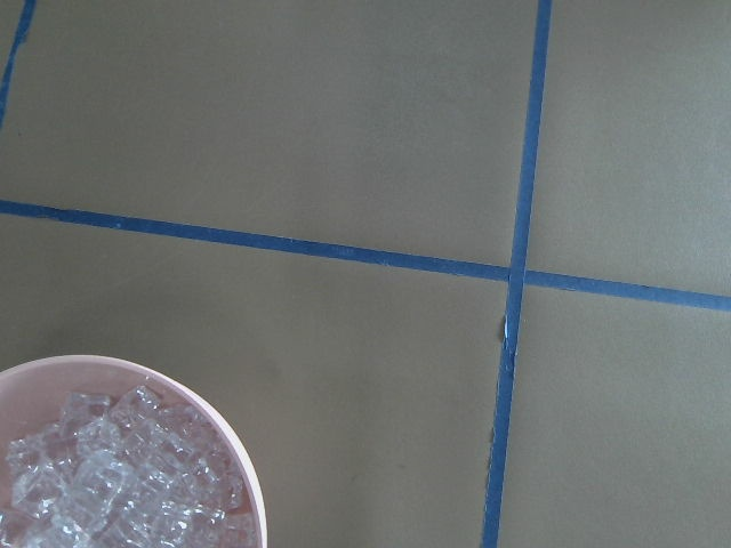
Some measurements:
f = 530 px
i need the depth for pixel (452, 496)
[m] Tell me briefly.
Somewhere near 0.351m.
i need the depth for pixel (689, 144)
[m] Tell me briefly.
Somewhere near 0.386m.
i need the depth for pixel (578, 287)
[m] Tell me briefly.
Somewhere near 0.371m.
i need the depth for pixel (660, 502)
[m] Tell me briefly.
Somewhere near 0.347m.
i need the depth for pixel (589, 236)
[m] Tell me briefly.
Somewhere near 0.376m.
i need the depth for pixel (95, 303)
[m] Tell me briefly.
Somewhere near 0.379m.
